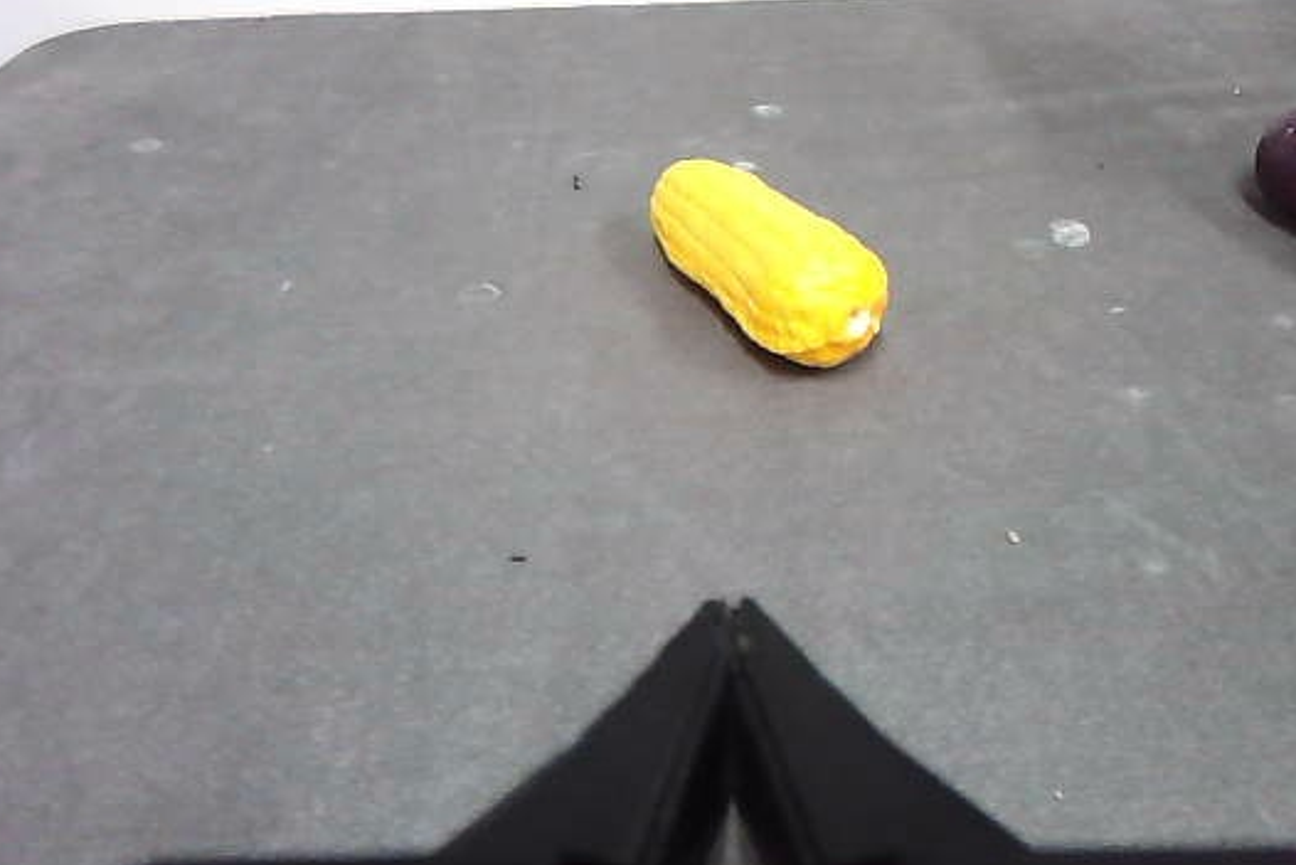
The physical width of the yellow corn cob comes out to 5 cm.
